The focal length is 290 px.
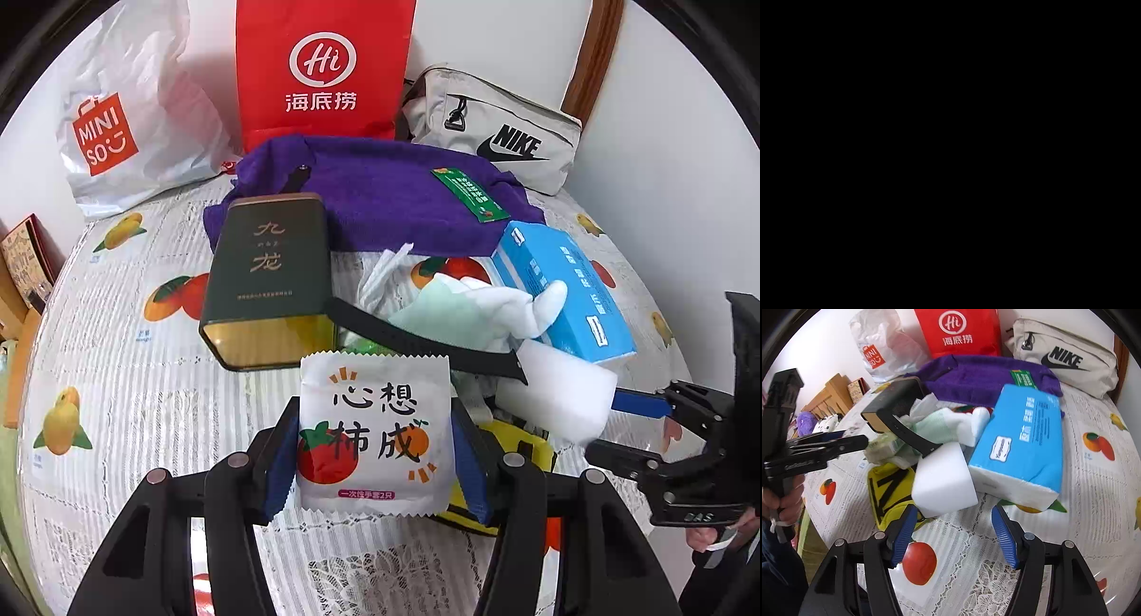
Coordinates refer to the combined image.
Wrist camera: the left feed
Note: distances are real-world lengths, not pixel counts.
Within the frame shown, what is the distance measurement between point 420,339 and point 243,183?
22.9 cm

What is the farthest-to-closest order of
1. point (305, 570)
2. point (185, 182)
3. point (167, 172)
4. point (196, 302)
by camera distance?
point (185, 182), point (167, 172), point (196, 302), point (305, 570)

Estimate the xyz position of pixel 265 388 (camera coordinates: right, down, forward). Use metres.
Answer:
(-0.074, 0.040, 0.184)

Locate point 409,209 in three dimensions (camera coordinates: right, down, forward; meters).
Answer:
(0.038, -0.136, 0.310)

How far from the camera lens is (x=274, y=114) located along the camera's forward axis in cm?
30.2

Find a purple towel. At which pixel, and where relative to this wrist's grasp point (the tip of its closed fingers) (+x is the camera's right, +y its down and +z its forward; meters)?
(390, 199), offset (0.018, -0.186, 0.187)

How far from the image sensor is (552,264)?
21.4 centimetres

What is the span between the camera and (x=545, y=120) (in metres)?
0.347

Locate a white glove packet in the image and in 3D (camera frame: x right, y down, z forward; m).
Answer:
(373, 434), at (-0.001, 0.037, 0.099)

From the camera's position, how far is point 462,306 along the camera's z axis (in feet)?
0.677

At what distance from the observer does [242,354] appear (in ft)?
0.558

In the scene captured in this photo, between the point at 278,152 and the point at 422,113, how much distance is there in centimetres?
23.5

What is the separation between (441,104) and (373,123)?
0.403ft

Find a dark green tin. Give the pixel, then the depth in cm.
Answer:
[268, 280], 15.4 cm

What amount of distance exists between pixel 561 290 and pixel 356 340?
15.2 cm

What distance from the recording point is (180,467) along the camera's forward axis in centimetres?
14.1

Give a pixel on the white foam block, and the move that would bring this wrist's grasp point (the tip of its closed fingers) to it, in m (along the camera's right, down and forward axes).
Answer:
[555, 394], offset (0.112, 0.005, 0.022)

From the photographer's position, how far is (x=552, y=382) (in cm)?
15.9

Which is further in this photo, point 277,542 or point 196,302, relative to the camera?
point 196,302

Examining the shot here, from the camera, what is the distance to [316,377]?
0.111 metres

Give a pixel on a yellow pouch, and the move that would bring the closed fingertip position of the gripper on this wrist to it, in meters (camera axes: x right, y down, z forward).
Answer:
(517, 445), offset (0.094, 0.042, 0.035)

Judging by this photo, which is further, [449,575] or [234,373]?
[234,373]
